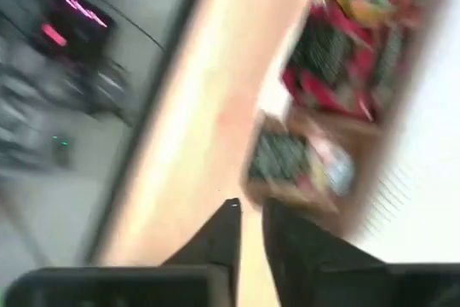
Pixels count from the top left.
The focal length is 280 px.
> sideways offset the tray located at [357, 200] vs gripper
right 9.5cm
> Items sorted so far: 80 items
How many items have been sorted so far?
80 items have been sorted so far.
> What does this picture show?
A blurry view past dark gripper fingers of a light wooden surface holding an open brown box with mixed items, with more red and dark items beyond it and a grey floor to the left.
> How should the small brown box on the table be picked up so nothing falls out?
Keep it level and lift gently.
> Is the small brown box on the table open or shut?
It is open at the top.
